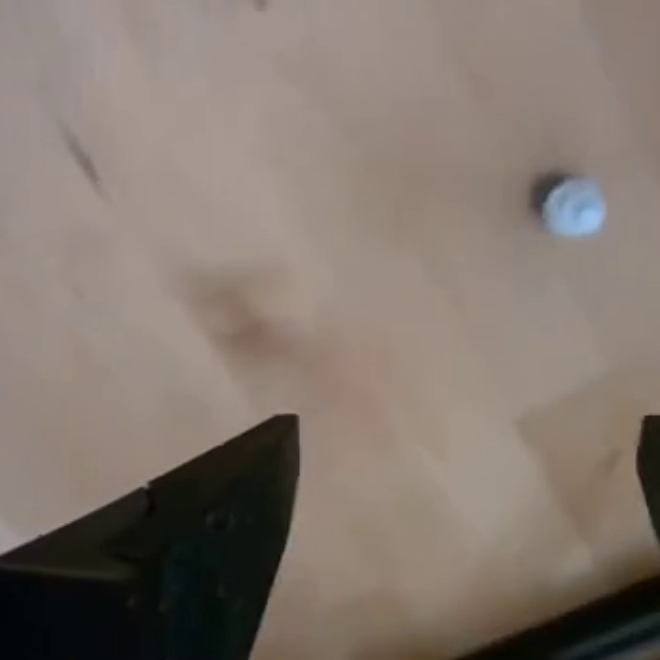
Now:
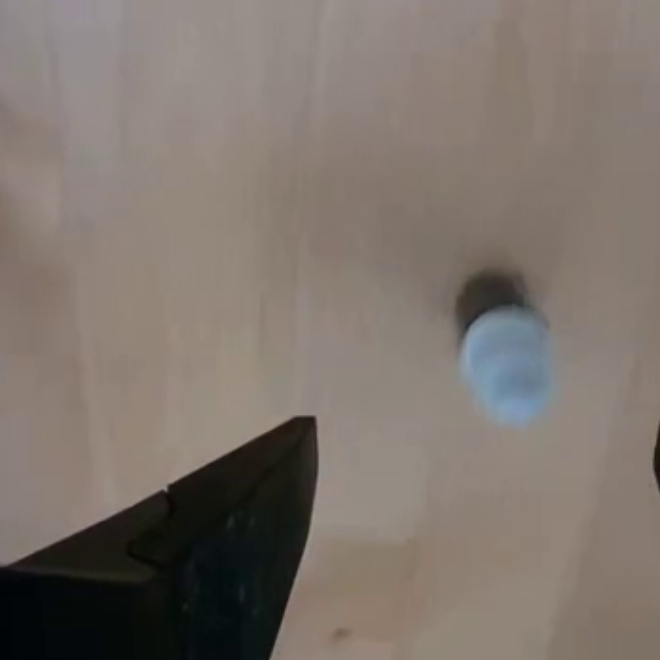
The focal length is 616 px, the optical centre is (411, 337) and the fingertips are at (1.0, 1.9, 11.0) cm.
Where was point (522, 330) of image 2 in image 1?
[573, 183]
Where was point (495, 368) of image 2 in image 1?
[568, 210]
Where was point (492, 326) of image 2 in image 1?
[557, 194]
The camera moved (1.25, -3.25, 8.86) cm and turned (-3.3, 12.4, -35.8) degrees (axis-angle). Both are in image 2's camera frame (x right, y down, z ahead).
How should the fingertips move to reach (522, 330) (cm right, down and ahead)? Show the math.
Same point in image 1: (573, 183)
Lens distortion: small
Without the rotation = (573, 183) rotated by (3.3, -12.4, 35.8) degrees = (512, 236)
Shift in y = 236 − 330 = -94 px
Pixels from centre = 236 − 337 = -101 px
Depth = (focal length × move down − pixels from centre × move ahead) / shift = (616 × (-3.25) − (-101) × 8.86) / (-94) = (-2002 − (-894.86)) / (-94) = -1107.14 / (-94) = 11.8 cm
Right of the camera = (x − centre x) × depth / focal length = (522 − 411) × 11.8 / 616 = 2.1 cm
Down from the camera = (y − centre y) × depth / focal length = (330 − 337) × 11.8 / 616 = -0.1 cm
From the fingertips = (right, down, depth) − fingertips = (2.1, -0.1, 11.8) − (1.0, 1.9, 11.0) = (1.1, -2.0, 0.8) cm
Between the fingers? maybe
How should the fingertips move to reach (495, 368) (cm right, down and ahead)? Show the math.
Same point in image 1: (568, 210)
Lens distortion: small
Without the rotation = (568, 210) rotated by (3.3, -12.4, 35.8) degrees = (493, 254)
Shift in y = 254 − 368 = -114 px
Pixels from centre = 254 − 337 = -83 px
Depth = (focal length × move down − pixels from centre × move ahead) / shift = (616 × (-3.25) − (-83) × 8.86) / (-114) = (-2002 − (-735.38)) / (-114) = -1266.62 / (-114) = 11.1 cm
Right of the camera = (x − centre x) × depth / focal length = (495 − 411) × 11.1 / 616 = 1.5 cm
Down from the camera = (y − centre y) × depth / focal length = (368 − 337) × 11.1 / 616 = 0.6 cm
From the fingertips = (right, down, depth) − fingertips = (1.5, 0.6, 11.1) − (1.0, 1.9, 11.0) = (0.5, -1.3, 0.1) cm
Between the fingers? maybe
